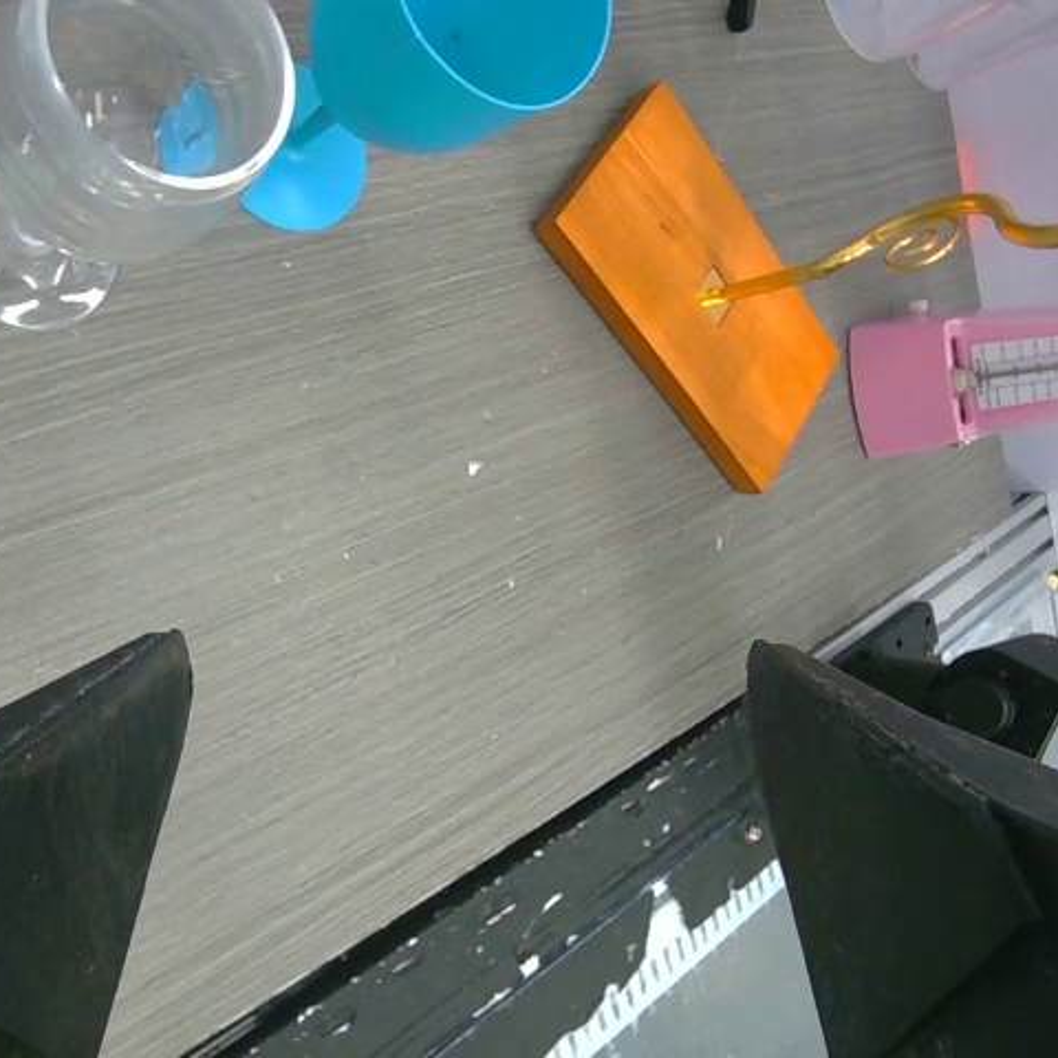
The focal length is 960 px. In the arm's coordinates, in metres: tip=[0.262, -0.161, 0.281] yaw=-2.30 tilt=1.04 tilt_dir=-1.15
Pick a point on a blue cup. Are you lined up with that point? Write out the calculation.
Blue cup: at (437, 71)
Spot straight below the gripper: (77, 599)
Gap right in the image: about 0.060 m
Gap up in the image: about 0.154 m
Image right, in the arm's axes = (cos(yaw), sin(yaw)) = (cos(-2.30), sin(-2.30)) = (-0.666, -0.746)
Image up, in the arm's axes = (-sin(yaw), cos(yaw)) = (0.746, -0.666)
Move = gap right * image right + gap up * image up = 0.060 * (-0.666, -0.746) + 0.154 * (0.746, -0.666) = (0.075, -0.147) m
Goal = tip + move = (0.262, -0.161) + (0.075, -0.147) = (0.337, -0.308) m
Length of the move = sqrt(0.075^2 + (-0.147)^2) = 0.165 m
Lined up (within 0.02 m)? 0.165 >= 0.02, so no
